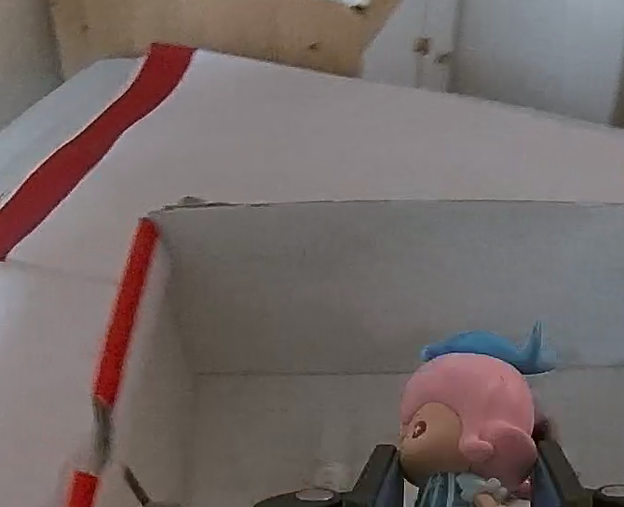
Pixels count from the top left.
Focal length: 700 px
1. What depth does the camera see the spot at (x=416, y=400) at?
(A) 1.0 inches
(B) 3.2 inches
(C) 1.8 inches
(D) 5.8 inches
(D) 5.8 inches
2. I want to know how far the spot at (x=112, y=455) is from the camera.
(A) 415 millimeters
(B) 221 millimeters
(B) 221 millimeters
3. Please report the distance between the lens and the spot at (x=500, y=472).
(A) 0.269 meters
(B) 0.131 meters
(B) 0.131 meters
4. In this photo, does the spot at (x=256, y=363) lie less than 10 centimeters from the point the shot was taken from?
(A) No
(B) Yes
(A) No
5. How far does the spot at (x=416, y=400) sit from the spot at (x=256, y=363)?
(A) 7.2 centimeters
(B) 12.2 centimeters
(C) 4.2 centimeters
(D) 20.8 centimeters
(D) 20.8 centimeters
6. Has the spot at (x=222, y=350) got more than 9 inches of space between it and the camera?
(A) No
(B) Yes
(B) Yes
